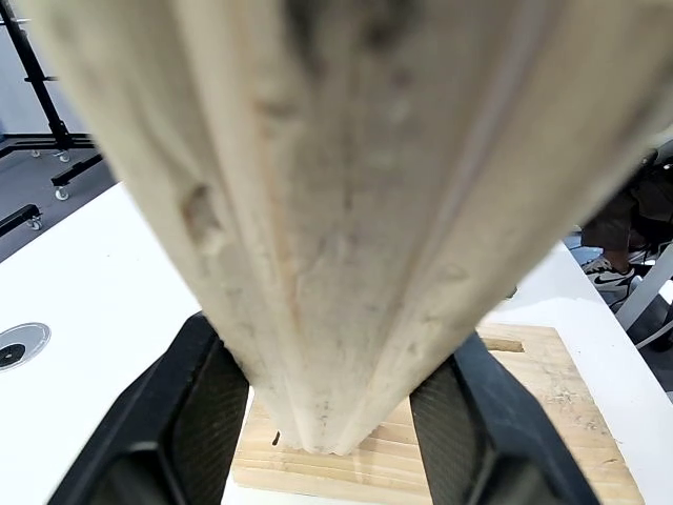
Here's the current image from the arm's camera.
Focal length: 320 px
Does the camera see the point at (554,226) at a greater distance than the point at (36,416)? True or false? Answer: False.
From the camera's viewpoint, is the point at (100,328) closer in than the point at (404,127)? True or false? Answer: False.
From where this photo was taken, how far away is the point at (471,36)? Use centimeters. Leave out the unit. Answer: 3.5
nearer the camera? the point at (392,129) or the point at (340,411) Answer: point at (392,129)
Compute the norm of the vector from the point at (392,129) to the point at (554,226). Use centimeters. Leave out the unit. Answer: 2.6
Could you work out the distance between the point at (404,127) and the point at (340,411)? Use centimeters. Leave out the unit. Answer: 6.6
